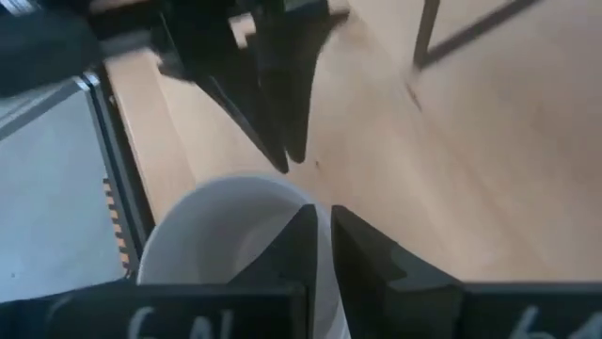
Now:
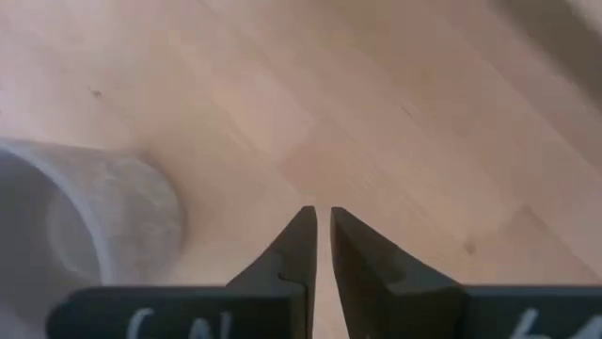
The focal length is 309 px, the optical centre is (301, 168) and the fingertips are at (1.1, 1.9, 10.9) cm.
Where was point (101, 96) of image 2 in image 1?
[318, 165]
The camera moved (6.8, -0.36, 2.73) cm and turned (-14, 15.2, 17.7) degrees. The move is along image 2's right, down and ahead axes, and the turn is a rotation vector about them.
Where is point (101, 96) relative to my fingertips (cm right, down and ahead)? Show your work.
In image 1: (318, 165)
Lens distortion: small
Corrected for the turn = (318, 165) rotated by (14, -15.2, -17.7) degrees = (221, 95)
Disparity in x = 221 − 101 = 120 px
Pixels from centre = 221 − 301 = -80 px
Depth = (focal length × move right − pixels from centre × move ahead) ÷ disparity = (309 × 6.8 − (-80) × 2.73) ÷ 120 = (2101.2 − (-218.4)) ÷ 120 = 2319.6 ÷ 120 = 19.3 cm
Right of the camera ≈ -12.7 cm
Down from the camera ≈ -4.5 cm
Offset = (right, down, depth) − fingertips = (-12.7, -4.5, 19.3) − (1.1, 1.9, 10.9) = (-13.8, -6.4, 8.4) cm
Is that point where the fingertips would close? no
